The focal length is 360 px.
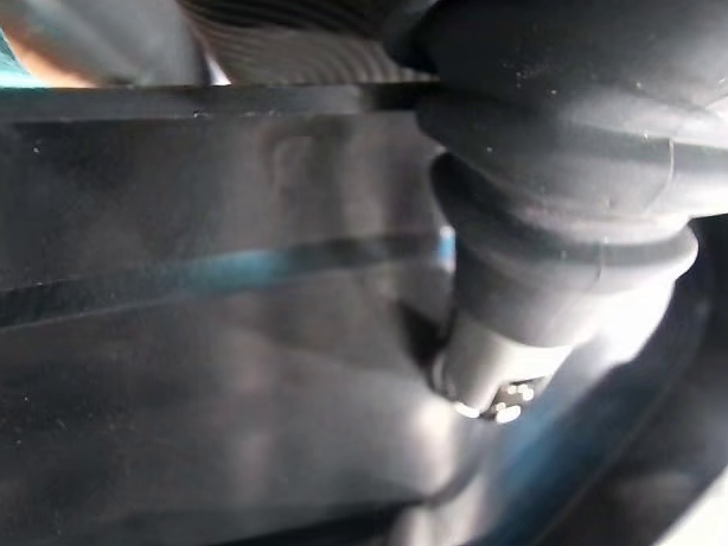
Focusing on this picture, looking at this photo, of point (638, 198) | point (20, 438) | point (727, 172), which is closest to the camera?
point (638, 198)

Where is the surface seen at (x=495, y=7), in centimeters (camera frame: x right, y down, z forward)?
(2.8, -5.7, 7.7)

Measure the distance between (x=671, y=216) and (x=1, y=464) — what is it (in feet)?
0.577

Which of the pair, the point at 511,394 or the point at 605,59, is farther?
the point at 511,394

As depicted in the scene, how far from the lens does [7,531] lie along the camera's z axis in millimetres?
161

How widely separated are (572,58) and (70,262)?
12.8 cm

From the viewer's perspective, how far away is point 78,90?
73mm

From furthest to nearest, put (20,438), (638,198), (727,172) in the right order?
(20,438) > (727,172) > (638,198)

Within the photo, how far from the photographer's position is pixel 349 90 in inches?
3.10

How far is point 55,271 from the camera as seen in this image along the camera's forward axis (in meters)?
0.097

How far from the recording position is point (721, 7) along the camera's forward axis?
0.060 m

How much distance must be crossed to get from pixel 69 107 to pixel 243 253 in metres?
0.054

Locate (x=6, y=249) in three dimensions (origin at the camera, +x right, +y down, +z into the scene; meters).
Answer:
(-0.087, -0.006, 0.089)

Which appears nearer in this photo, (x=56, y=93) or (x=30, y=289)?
(x=56, y=93)

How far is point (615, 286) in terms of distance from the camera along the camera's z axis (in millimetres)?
67

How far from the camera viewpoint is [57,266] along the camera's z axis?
0.096 m

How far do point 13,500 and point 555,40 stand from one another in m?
0.189

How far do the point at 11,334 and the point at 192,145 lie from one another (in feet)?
0.220

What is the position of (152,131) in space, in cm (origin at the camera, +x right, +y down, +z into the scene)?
(-4.9, -3.3, 8.6)

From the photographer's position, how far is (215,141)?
0.090 meters

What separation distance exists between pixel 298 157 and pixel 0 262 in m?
0.078

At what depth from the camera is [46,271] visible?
0.096m

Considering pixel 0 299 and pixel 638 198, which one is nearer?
pixel 638 198
